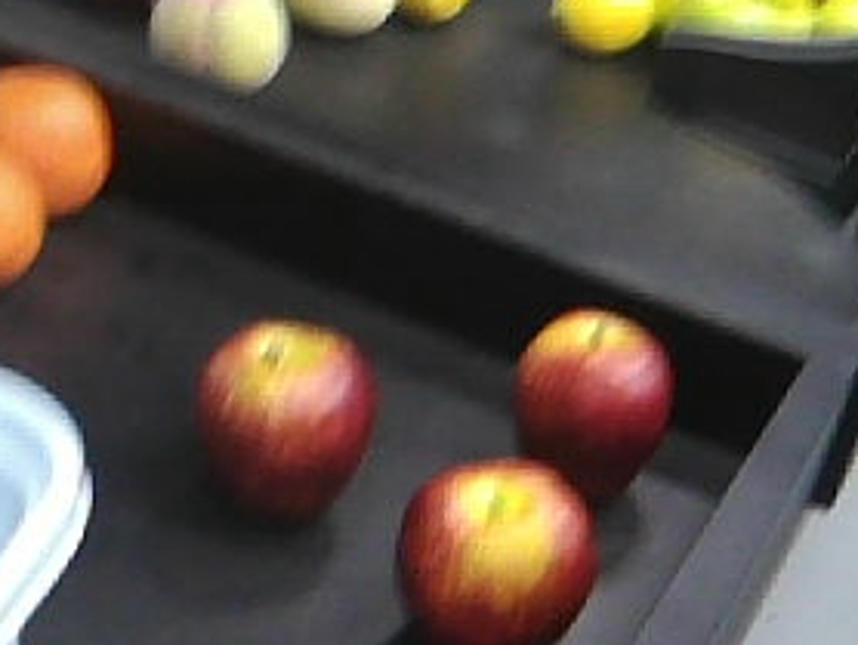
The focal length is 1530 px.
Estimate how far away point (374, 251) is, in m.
0.815
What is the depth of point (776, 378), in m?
0.757
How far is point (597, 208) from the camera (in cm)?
98.0
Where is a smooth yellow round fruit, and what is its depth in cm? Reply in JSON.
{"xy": [603, 7], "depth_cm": 117.1}
